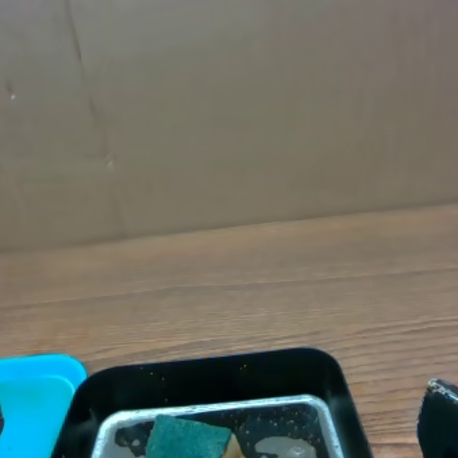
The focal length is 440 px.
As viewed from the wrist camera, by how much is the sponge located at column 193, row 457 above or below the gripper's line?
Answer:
Around 154 mm down, I think.
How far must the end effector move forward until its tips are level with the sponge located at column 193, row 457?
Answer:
That'd be 111 mm.
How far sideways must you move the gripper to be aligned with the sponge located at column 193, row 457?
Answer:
8 mm to the left, roughly.
